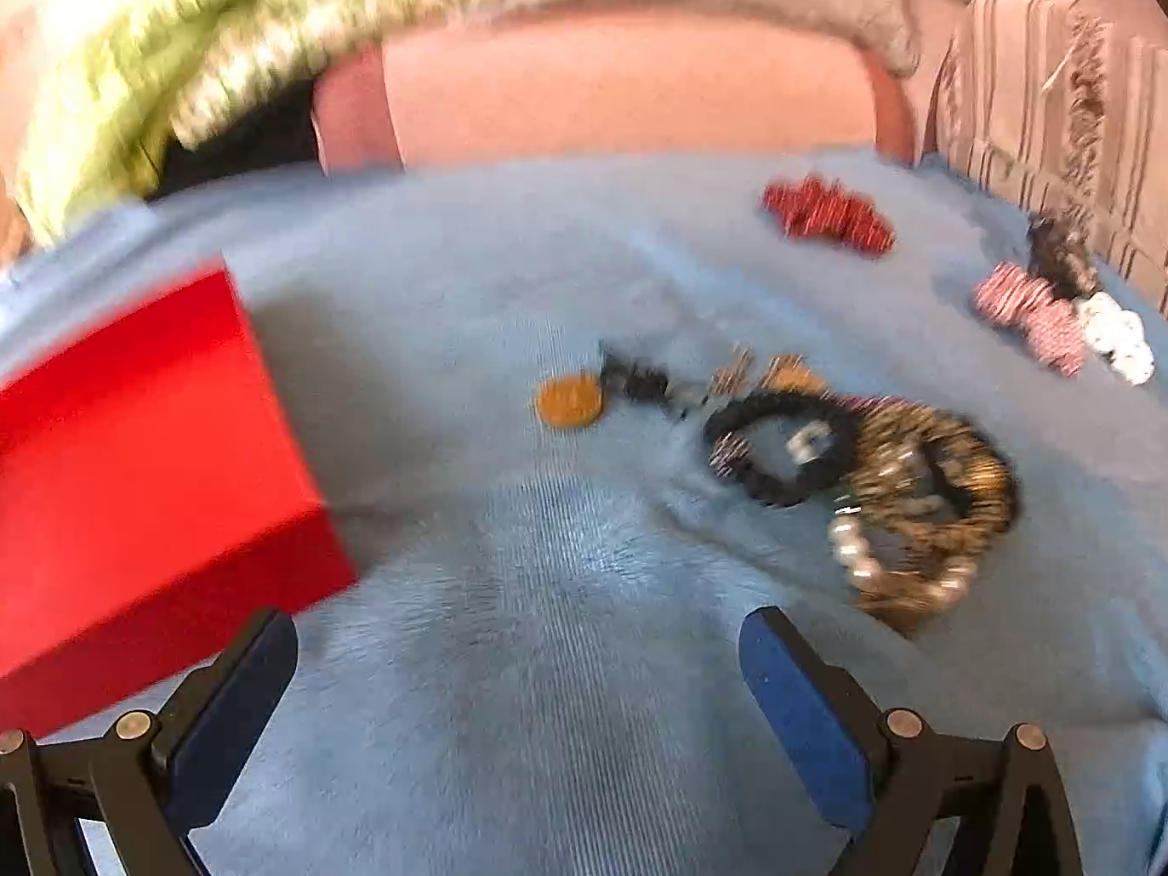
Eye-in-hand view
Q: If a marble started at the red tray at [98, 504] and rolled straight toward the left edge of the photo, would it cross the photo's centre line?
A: No.
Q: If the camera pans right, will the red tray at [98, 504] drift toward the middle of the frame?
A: No.
